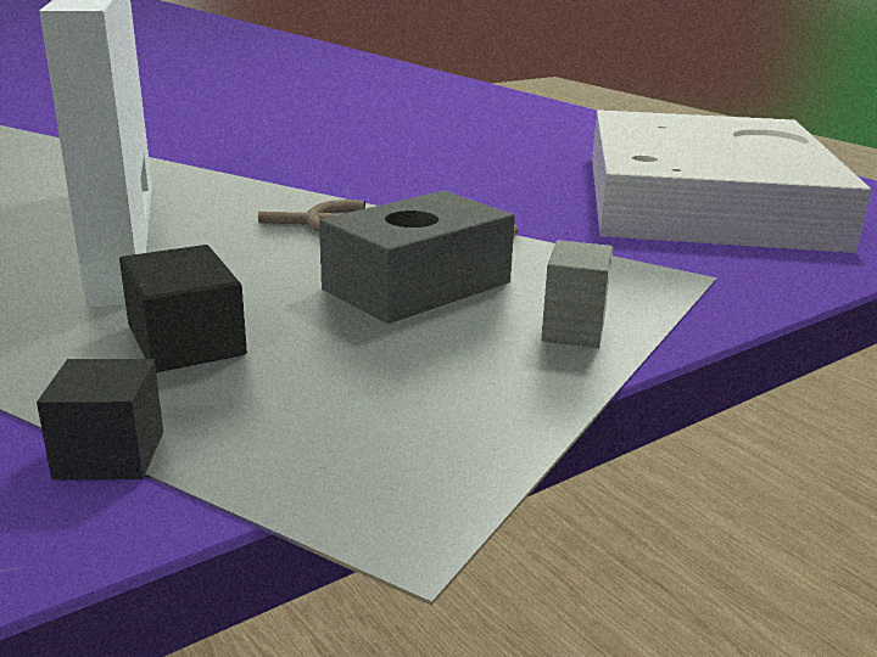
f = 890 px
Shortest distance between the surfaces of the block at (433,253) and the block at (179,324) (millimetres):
46 mm
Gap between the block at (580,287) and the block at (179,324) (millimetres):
108 mm
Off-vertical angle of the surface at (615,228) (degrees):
0°
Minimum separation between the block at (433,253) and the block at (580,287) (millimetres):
32 mm
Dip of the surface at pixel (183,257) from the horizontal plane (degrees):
0°
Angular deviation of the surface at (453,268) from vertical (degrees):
0°
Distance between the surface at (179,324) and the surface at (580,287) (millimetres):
141 mm
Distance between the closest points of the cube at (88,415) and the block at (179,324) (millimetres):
37 mm
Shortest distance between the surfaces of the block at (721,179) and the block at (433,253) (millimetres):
83 mm
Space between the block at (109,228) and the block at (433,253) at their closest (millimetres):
72 mm
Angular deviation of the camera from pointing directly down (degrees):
65°
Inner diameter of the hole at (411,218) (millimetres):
22 mm
